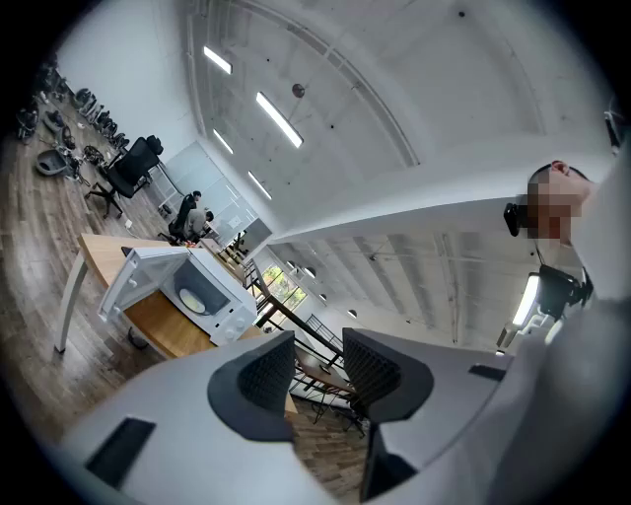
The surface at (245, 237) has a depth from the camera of 5.0 metres.
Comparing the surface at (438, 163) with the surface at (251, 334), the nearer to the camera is the surface at (251, 334).
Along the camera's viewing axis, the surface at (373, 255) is 3.2 metres out.
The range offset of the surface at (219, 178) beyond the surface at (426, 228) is 3.5 metres.
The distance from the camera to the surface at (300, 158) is 3.3 metres.
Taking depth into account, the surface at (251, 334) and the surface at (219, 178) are 5.7 metres apart.
